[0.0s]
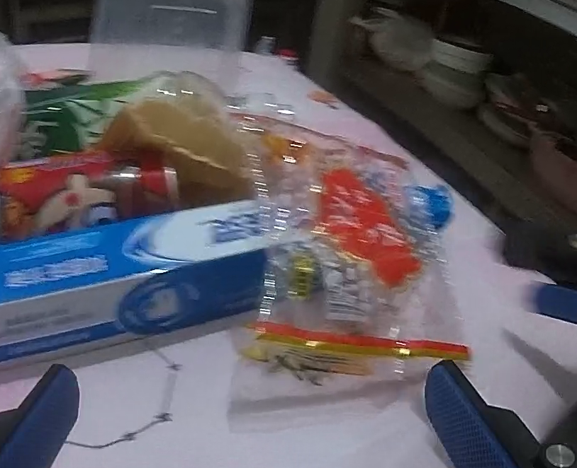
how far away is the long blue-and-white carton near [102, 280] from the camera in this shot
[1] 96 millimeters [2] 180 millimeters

2

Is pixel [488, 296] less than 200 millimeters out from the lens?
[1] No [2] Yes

1

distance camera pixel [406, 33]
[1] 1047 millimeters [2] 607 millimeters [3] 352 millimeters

1

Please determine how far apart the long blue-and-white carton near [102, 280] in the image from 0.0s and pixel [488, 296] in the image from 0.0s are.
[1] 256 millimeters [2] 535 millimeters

1

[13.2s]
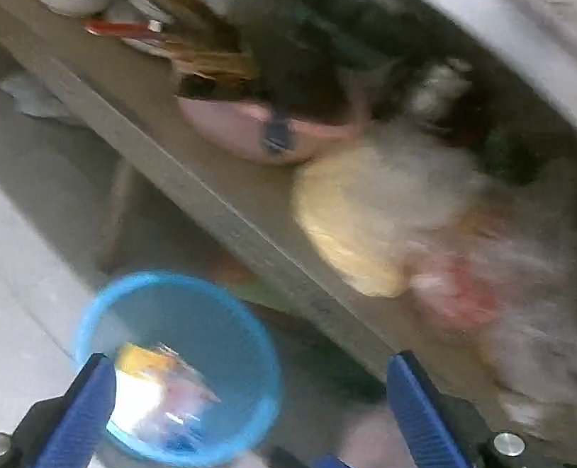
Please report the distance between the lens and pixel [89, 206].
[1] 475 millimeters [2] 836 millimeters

2

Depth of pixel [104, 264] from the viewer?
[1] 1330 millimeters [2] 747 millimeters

2

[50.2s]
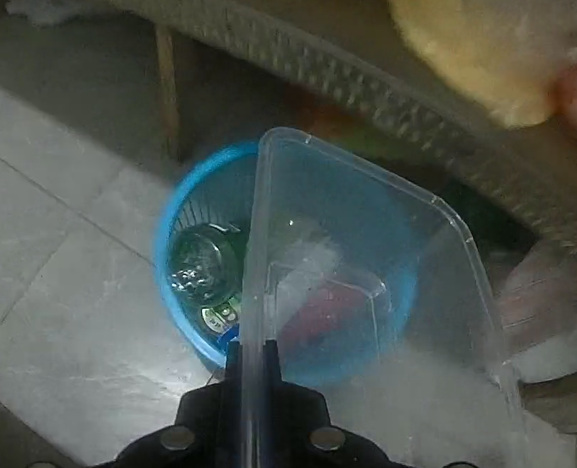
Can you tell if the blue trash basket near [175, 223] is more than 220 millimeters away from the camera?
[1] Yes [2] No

1

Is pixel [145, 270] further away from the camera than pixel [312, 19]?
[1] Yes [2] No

1

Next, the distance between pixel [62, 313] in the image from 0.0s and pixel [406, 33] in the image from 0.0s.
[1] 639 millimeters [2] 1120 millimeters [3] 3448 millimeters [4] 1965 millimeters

2

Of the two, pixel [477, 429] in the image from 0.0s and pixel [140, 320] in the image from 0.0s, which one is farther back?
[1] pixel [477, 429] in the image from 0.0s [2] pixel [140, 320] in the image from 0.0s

2

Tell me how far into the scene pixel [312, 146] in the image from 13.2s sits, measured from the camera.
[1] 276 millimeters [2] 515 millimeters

2

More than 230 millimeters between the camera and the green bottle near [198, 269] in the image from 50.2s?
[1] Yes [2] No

1

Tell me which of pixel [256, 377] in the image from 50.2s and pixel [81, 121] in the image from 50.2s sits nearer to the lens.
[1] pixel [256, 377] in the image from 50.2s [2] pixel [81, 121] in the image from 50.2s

1

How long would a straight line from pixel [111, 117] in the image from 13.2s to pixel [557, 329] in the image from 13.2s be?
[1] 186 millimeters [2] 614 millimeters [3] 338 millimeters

2

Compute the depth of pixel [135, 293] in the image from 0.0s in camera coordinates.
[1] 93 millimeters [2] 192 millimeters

2

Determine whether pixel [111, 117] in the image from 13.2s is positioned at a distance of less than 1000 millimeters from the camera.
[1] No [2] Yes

2

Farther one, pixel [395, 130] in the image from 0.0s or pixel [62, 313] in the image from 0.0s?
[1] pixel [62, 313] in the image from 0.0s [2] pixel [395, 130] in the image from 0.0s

2

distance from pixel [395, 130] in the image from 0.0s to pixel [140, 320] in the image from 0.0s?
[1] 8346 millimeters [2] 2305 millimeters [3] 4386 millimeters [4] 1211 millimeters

4

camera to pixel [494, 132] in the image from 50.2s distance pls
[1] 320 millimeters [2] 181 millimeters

1

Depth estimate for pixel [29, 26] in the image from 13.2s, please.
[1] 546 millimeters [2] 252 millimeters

1

